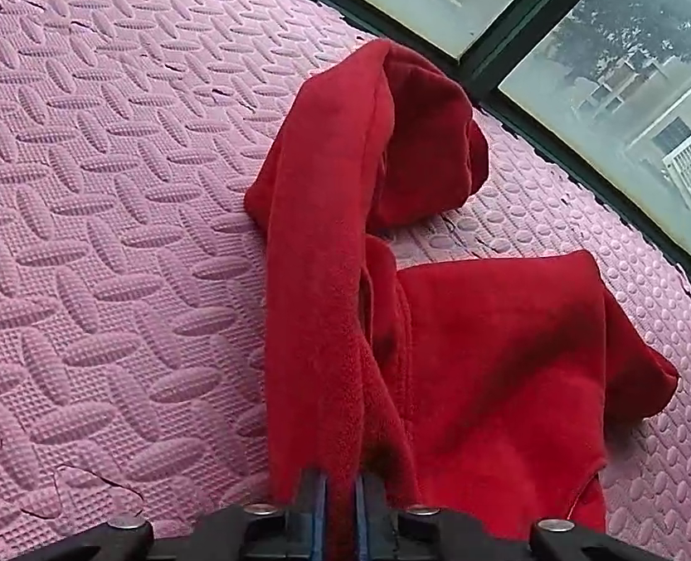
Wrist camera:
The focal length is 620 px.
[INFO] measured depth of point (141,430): 22.4 centimeters
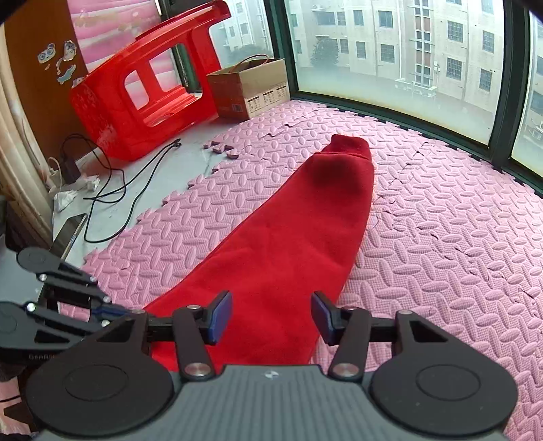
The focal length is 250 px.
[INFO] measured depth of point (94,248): 35.6 centimeters
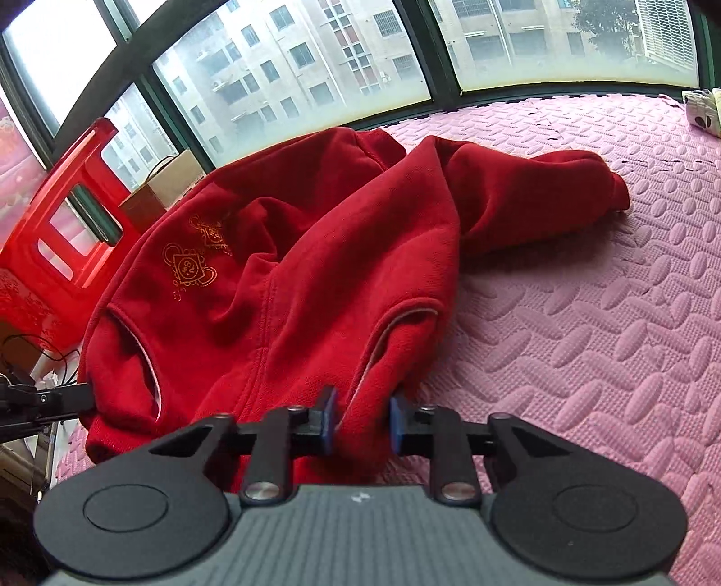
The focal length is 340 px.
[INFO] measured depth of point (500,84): 46.7 centimeters
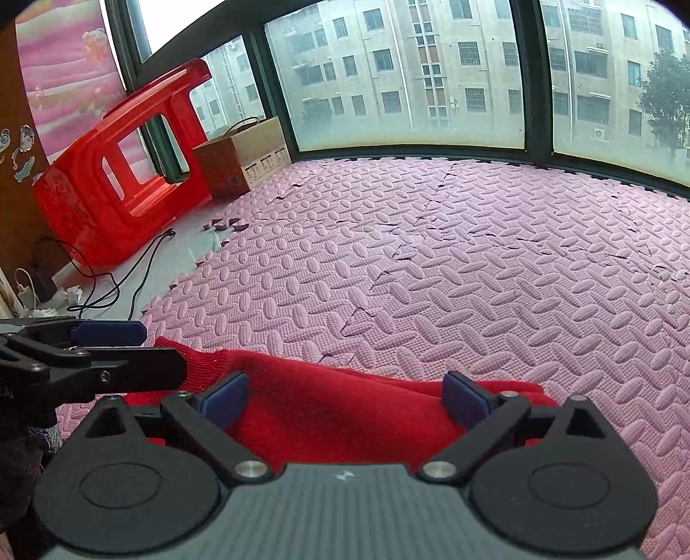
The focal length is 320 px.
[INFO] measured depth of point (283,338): 27.1 centimeters
